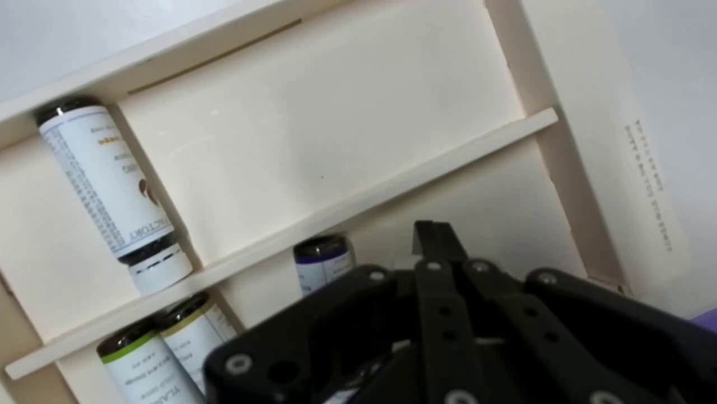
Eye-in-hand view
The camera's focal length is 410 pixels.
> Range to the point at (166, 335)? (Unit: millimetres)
168mm
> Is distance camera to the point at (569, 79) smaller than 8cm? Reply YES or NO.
NO
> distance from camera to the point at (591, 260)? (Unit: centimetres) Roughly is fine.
20cm
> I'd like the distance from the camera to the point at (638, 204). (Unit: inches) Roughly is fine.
7in
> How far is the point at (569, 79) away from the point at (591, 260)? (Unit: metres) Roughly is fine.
0.09m
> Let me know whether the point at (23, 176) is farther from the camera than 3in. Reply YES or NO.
YES
